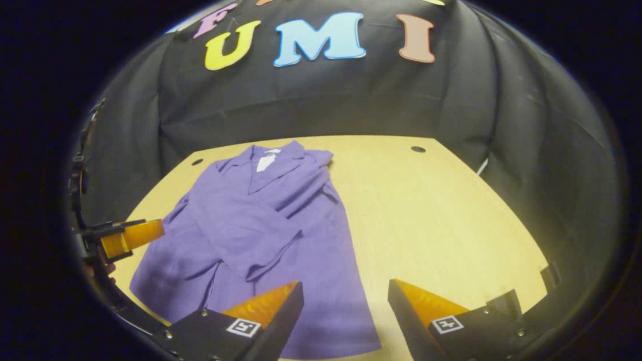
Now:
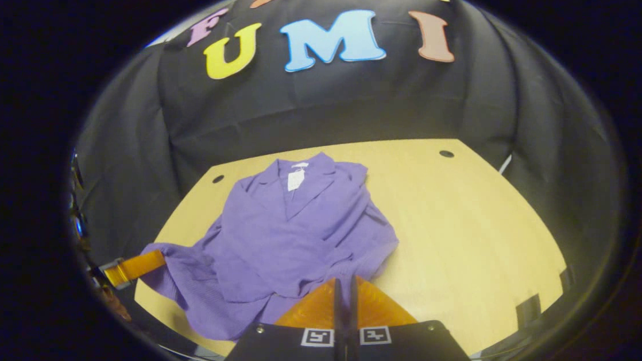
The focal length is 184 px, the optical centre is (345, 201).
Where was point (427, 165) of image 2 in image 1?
[396, 158]
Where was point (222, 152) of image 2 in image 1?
[206, 139]
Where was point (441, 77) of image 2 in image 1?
[420, 77]
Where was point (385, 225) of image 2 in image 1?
[337, 204]
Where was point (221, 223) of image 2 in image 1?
[189, 196]
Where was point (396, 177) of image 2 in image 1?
[361, 165]
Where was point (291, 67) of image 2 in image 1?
[279, 62]
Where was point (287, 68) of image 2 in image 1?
[275, 62]
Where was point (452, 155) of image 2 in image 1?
[424, 150]
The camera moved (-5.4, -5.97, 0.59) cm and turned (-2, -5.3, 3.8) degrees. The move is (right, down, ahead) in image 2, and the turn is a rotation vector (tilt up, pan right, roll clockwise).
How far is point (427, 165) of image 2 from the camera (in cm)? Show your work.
Match in image 1: (396, 158)
Lens distortion: too large to triangulate
Depth by eye ≈ 49.4 cm
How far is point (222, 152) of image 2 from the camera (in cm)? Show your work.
Match in image 1: (206, 139)
Lens distortion: too large to triangulate
Depth by eye ≈ 69.9 cm
